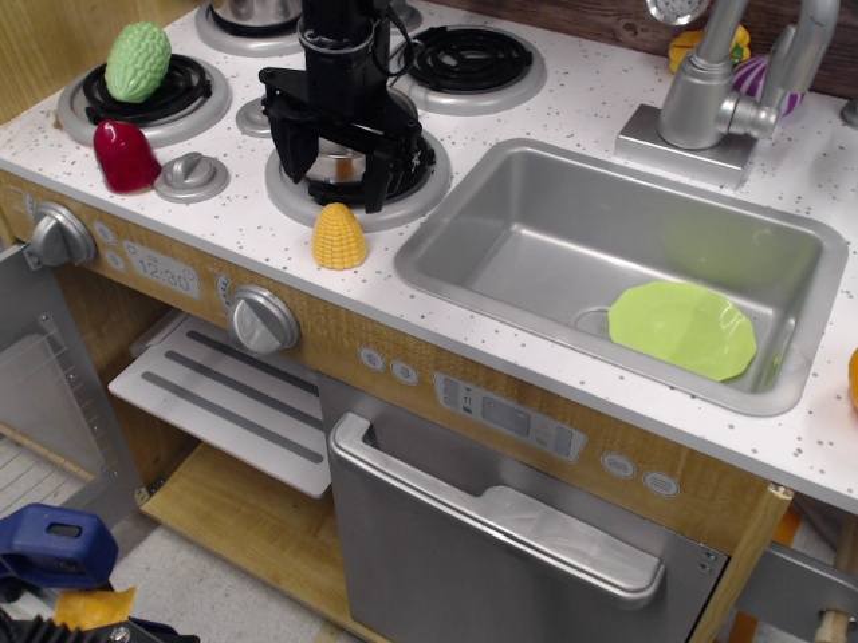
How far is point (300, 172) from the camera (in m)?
0.521
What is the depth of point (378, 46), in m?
0.451
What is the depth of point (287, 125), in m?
0.480
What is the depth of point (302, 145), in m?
0.507
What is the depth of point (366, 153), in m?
0.482
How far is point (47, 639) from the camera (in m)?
0.283
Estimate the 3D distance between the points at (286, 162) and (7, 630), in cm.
31.0
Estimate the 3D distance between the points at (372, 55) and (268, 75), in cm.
6.9
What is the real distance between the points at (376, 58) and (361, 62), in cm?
3.0
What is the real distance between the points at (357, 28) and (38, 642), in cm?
30.9
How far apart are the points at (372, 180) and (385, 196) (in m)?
0.014
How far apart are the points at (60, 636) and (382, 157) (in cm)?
29.2
